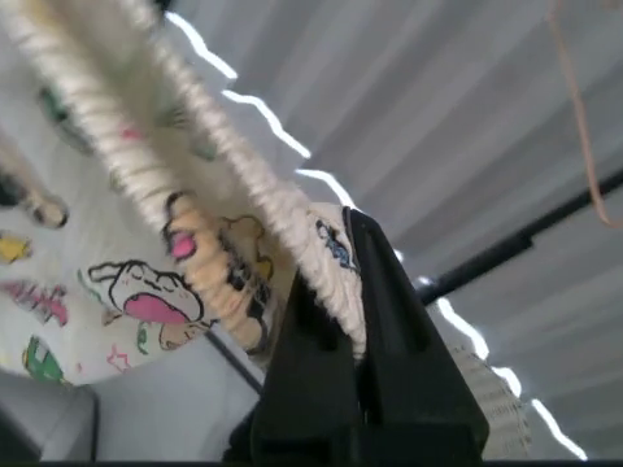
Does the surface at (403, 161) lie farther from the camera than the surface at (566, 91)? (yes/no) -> yes
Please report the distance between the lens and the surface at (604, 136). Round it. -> 4 feet
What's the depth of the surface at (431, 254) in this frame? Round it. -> 5 feet
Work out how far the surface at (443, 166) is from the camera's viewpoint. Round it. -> 5 feet
